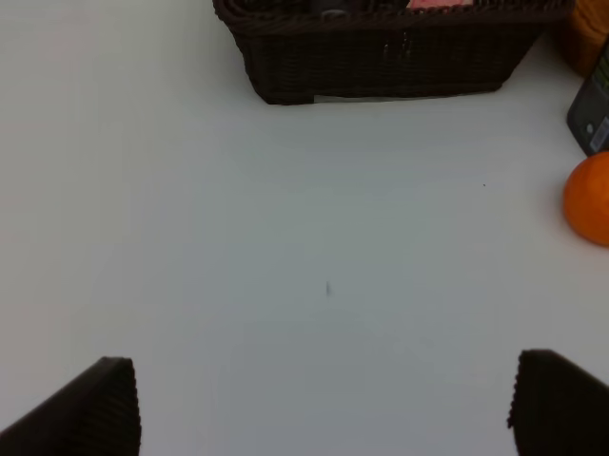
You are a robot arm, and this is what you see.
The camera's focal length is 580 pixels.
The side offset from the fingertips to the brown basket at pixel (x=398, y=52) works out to 7.5cm right.
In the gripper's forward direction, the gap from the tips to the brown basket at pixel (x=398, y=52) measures 41.3cm.
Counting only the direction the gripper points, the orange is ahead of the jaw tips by 32.0cm.
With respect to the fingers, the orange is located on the right.
